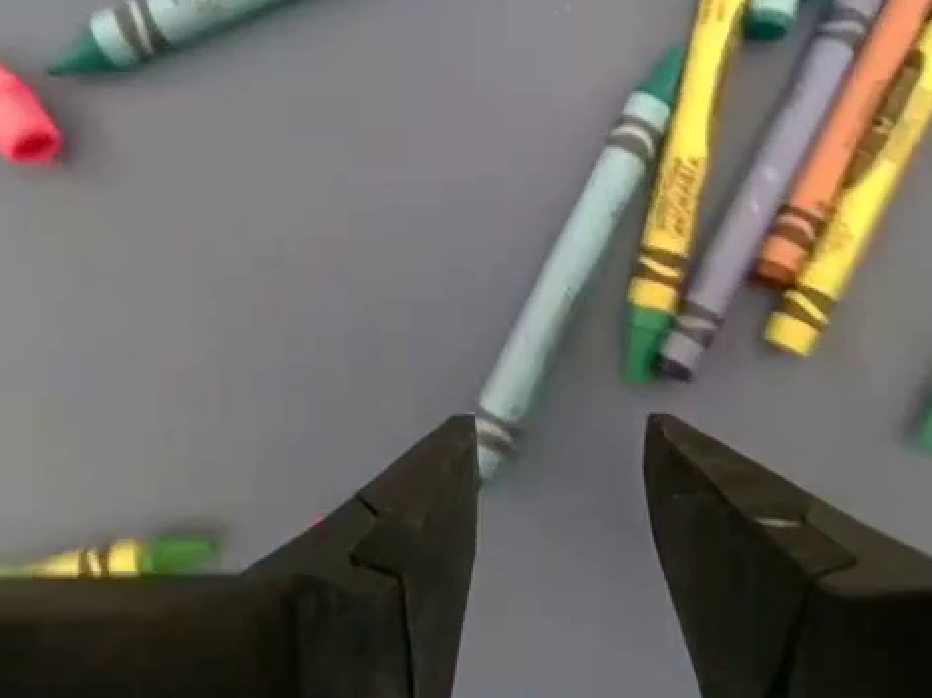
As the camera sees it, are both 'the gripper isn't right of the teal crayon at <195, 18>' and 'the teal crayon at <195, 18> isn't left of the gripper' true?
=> no
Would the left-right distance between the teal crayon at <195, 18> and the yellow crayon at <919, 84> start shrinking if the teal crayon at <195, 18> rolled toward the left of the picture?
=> no
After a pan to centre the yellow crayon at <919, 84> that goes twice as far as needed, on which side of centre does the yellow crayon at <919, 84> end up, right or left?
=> left
